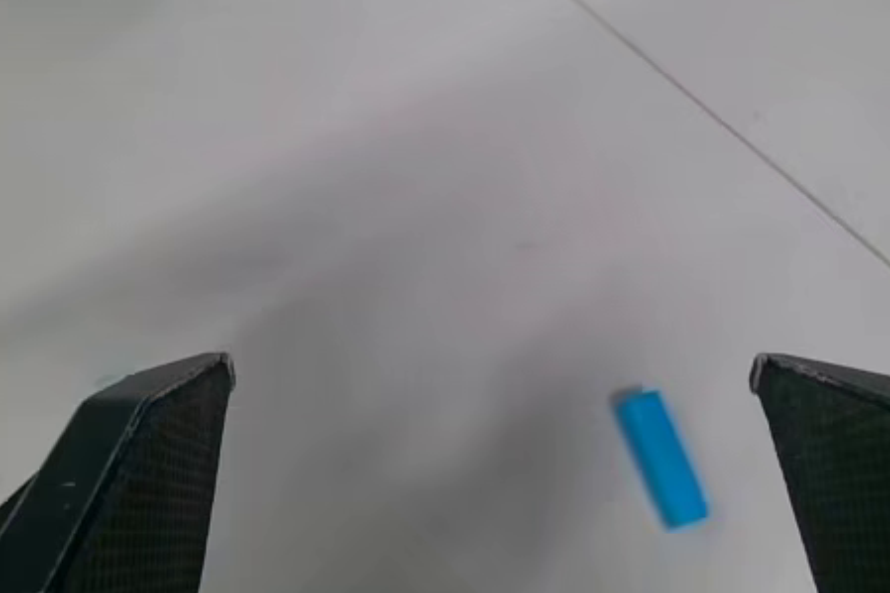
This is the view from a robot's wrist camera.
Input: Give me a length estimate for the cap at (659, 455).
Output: That's around 3.7 centimetres.
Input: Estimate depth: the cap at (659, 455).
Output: I'd say 18.3 centimetres.
